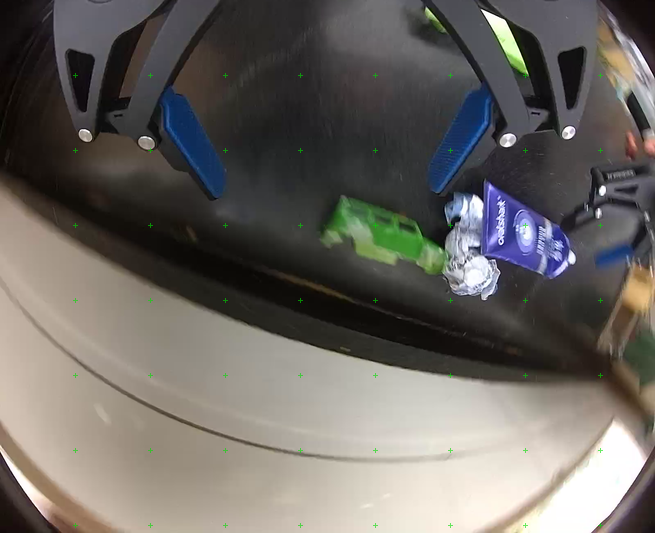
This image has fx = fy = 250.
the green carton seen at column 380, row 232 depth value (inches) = 5.4
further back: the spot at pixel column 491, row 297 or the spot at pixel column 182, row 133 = spot at pixel column 491, row 297
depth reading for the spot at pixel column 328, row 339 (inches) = 5.4
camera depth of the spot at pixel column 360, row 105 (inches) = 5.4
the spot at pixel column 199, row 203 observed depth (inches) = 5.9
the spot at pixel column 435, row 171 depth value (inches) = 4.2
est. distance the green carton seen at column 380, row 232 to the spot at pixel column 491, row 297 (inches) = 5.5
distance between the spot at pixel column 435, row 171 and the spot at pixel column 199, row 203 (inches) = 5.6
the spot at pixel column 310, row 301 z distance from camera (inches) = 5.8
